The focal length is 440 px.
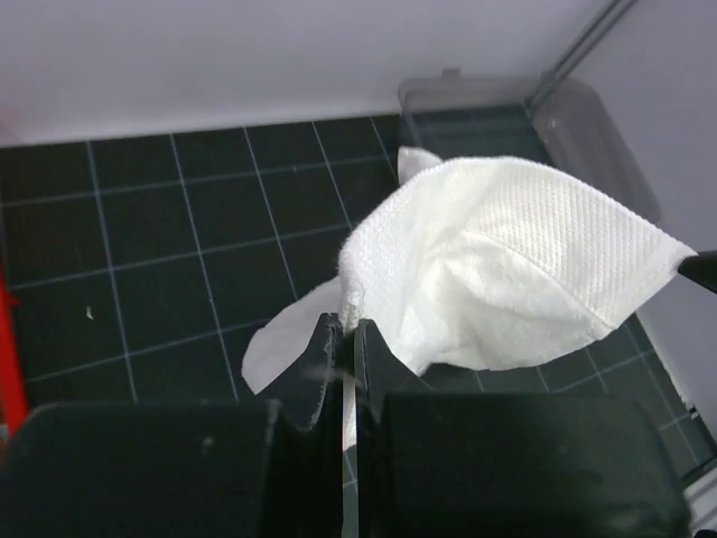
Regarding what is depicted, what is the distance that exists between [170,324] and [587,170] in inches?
30.21

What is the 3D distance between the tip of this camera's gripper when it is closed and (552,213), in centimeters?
20.6

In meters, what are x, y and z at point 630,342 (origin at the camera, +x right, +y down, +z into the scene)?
(0.451, 0.118, 0.726)

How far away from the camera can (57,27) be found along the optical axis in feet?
1.50

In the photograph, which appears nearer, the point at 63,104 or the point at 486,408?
the point at 486,408

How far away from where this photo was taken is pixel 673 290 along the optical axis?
0.75 m

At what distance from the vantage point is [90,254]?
528mm

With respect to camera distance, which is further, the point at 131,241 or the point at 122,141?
the point at 122,141

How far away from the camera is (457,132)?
796 mm

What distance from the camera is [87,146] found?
0.58 metres

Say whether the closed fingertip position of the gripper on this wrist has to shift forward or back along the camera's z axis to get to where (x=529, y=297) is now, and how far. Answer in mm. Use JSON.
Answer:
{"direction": "forward", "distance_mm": 152}

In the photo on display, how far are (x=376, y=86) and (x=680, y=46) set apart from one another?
18.65 inches

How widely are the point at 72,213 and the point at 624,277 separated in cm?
59.7

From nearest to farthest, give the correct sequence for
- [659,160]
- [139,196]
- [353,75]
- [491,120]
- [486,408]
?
[486,408] → [139,196] → [353,75] → [659,160] → [491,120]

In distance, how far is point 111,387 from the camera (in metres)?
0.48

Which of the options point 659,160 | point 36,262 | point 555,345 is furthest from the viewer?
point 659,160

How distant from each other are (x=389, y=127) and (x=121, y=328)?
51.6 cm

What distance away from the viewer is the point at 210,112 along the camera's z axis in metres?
0.64

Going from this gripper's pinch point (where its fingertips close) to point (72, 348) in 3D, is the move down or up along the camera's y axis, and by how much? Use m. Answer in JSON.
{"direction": "down", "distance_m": 0.067}

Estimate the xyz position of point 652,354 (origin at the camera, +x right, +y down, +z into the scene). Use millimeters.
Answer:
(493, 140, 732)

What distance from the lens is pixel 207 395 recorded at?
0.51 metres

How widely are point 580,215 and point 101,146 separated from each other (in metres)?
0.59

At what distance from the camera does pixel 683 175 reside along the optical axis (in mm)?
710

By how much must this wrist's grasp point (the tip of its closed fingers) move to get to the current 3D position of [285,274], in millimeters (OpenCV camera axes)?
(-97, -15, 443)

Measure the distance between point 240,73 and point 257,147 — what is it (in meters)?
0.10

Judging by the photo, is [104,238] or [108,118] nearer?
[104,238]

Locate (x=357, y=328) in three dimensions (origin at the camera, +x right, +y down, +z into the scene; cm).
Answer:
(0.0, 1.7, 13.0)
